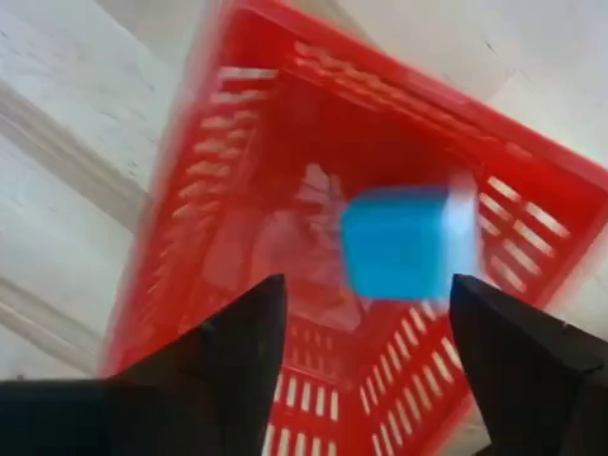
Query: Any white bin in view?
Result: no
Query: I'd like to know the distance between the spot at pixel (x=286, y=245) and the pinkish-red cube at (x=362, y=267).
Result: I can't answer that: there isn't a pinkish-red cube in the photo.
Query: What distance separates the spot at pixel (x=576, y=22) from the blue cube at (x=407, y=245)?
Result: The estimated distance from the blue cube at (x=407, y=245) to the spot at pixel (x=576, y=22) is 10.6 cm.
